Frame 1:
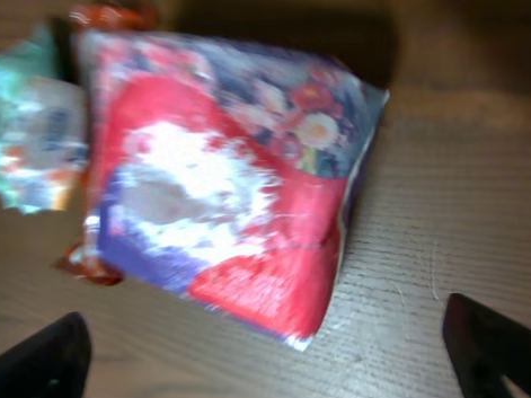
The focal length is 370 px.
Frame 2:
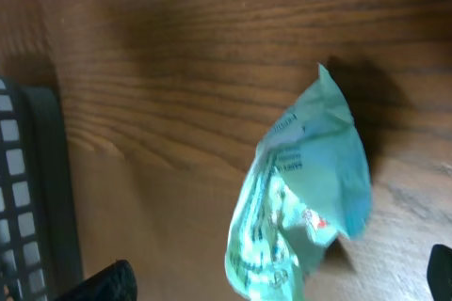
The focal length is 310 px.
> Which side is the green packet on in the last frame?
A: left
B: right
B: right
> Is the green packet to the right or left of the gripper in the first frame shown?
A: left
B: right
A: left
